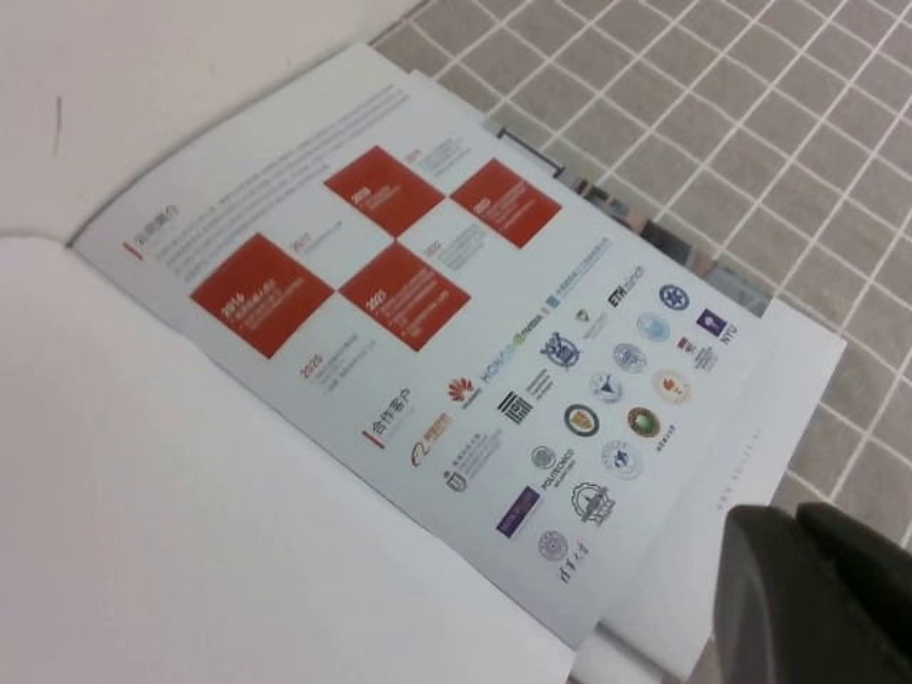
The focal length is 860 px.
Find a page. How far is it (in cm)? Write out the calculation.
Pixel: (508, 364)
Edge pixels: (218, 127), (678, 494)
Size in the image = sqrt((678 - 218)^2 + (494 - 127)^2) = 588 px
Actual size ≈ 30.3 cm
Distance = focal length * actual size / size in the image = 860 * 30.3 / 588 = 44.3 cm
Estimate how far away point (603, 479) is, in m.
0.393
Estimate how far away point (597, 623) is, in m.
0.374
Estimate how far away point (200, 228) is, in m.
0.438
